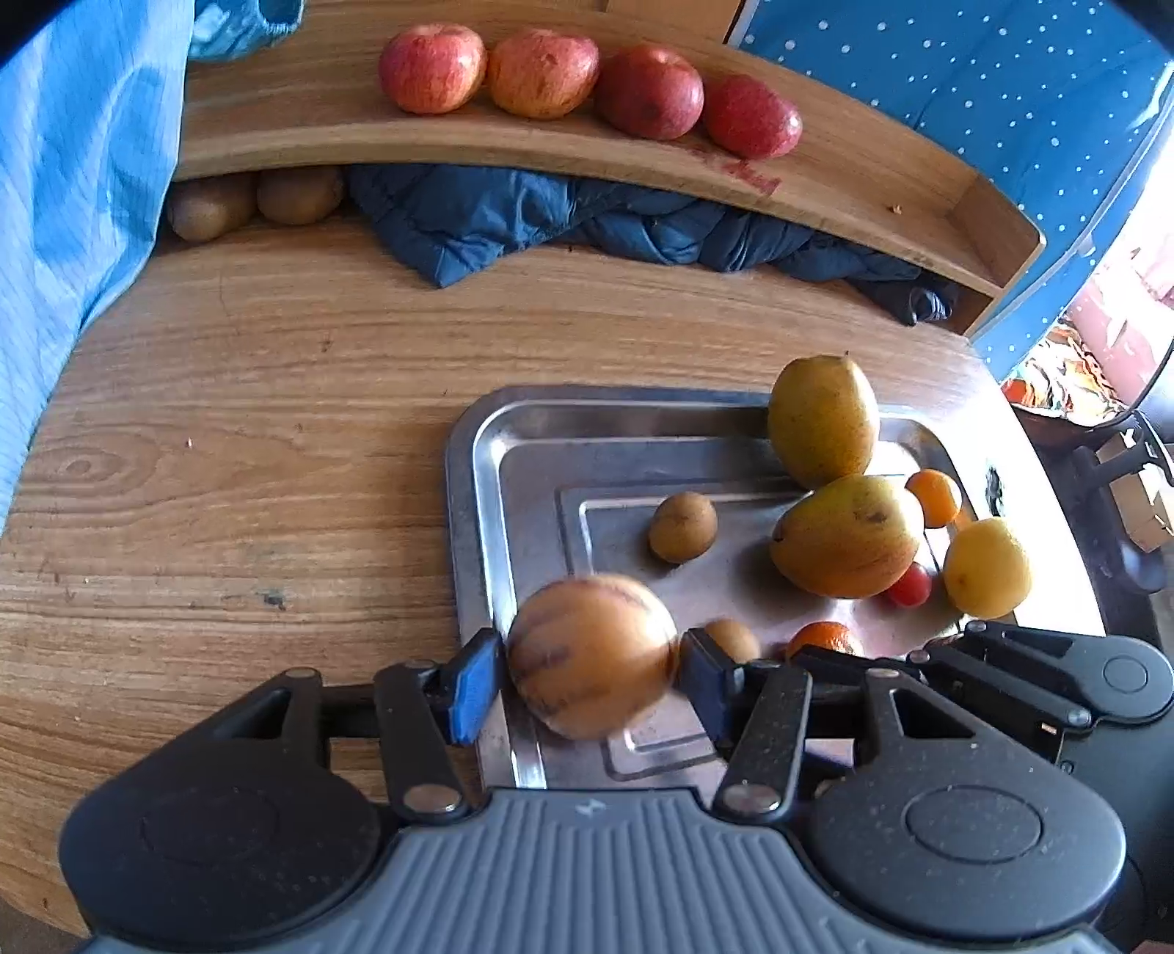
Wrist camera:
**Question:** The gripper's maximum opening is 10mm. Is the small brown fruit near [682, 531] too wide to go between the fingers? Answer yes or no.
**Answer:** yes

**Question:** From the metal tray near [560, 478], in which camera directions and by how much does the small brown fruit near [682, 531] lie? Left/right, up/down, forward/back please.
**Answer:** 48mm to the right / 21mm down / 19mm back

